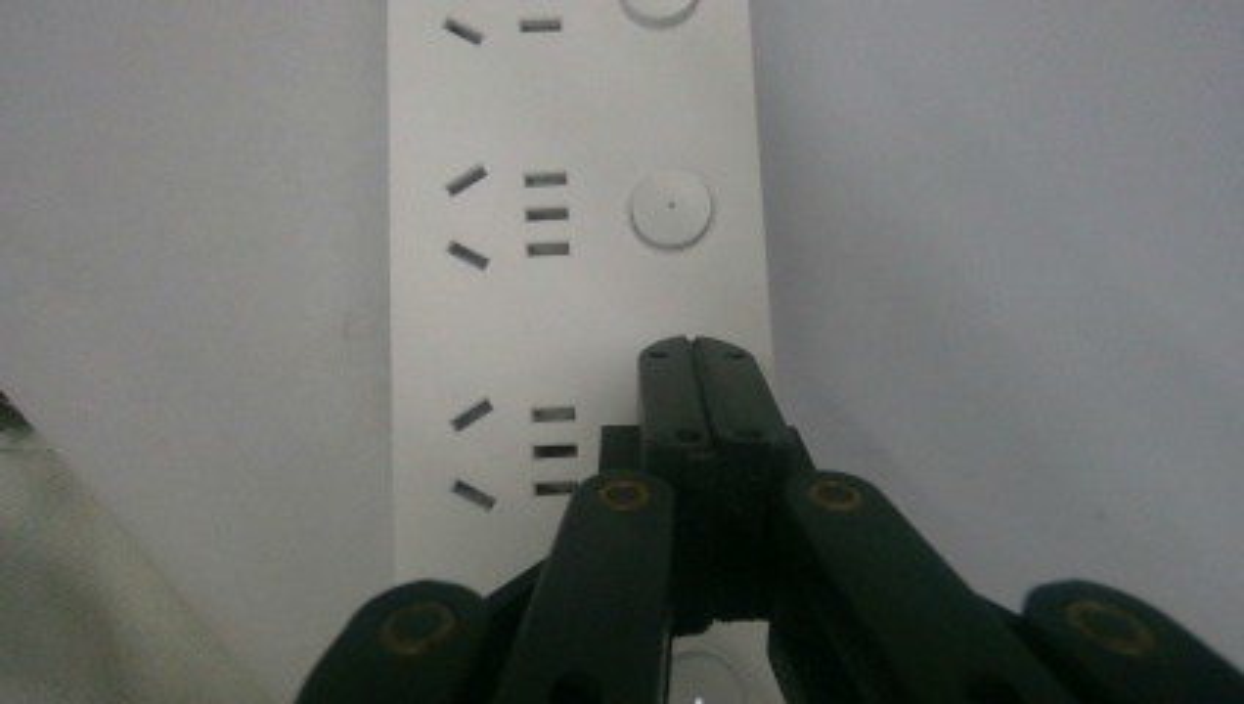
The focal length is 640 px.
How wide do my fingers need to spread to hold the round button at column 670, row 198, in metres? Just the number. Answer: 0.014
